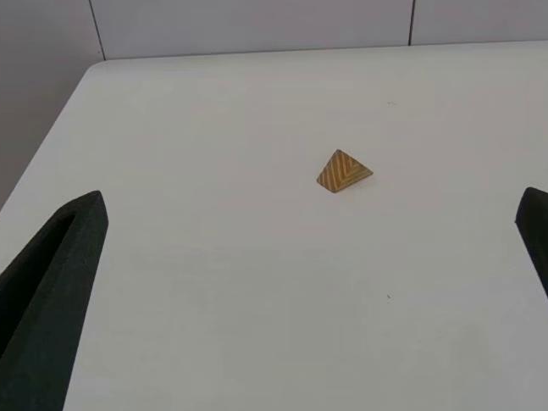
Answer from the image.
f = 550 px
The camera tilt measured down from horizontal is 38 deg.
